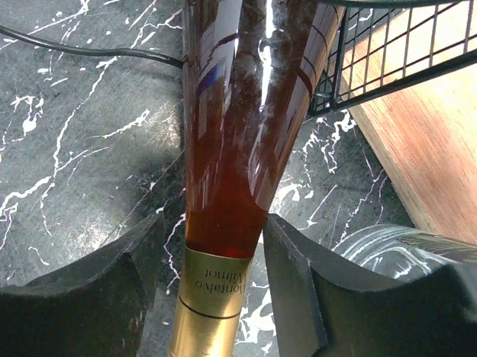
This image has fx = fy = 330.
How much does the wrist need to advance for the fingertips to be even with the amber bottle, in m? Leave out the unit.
0.031
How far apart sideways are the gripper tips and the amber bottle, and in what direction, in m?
right by 0.017
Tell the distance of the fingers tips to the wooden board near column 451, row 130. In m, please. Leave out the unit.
0.150
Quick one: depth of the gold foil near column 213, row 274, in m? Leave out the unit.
0.128
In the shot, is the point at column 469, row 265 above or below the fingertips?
below
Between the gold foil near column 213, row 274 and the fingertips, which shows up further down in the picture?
the gold foil near column 213, row 274
